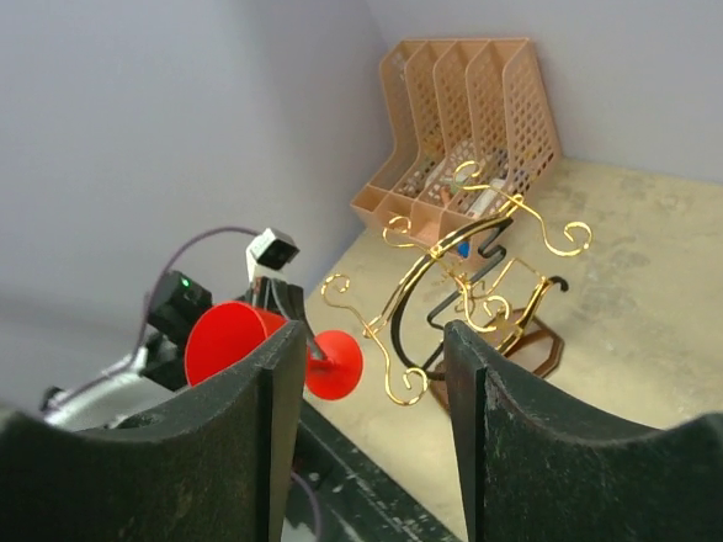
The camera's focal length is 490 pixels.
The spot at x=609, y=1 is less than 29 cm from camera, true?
No
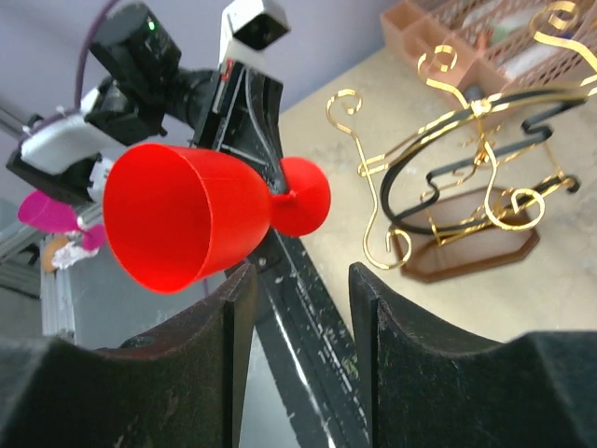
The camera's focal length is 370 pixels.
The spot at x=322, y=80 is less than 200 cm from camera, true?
Yes
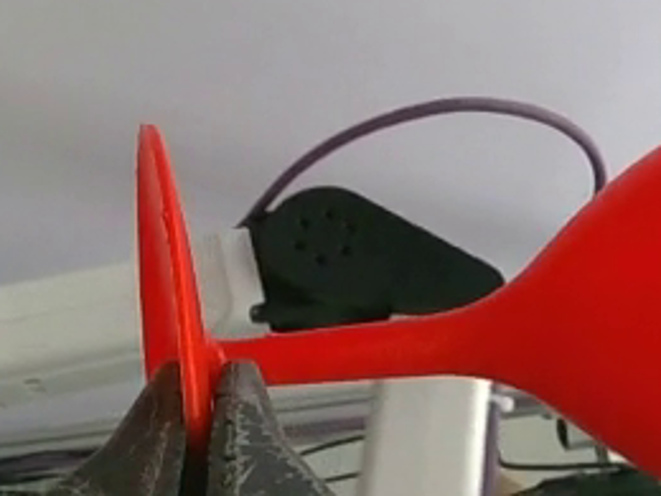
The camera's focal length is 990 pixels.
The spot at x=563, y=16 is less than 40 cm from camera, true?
No
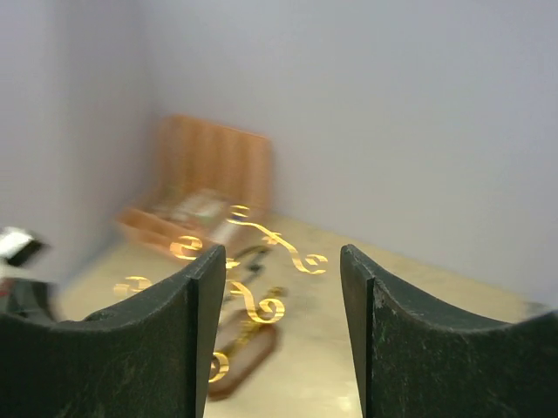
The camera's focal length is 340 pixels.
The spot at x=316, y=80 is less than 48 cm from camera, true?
No
